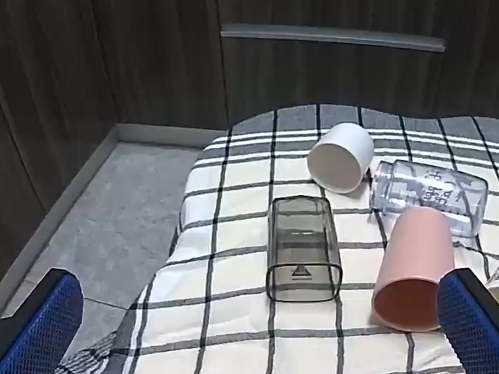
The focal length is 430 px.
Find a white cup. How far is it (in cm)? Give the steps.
Location: (340, 159)
Edges: (321, 185), (364, 129)
Apparent span = √((364 - 321)² + (185 - 129)²) = 71 px
Physical span ≈ 8.6 cm
Distance = focal length · physical span / apparent span = 430 · 8.6 / 71 = 52.1 cm
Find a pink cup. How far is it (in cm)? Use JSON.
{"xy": [418, 251], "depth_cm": 35.3}
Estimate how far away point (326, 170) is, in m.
0.510
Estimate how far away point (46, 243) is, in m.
1.078
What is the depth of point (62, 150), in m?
1.118
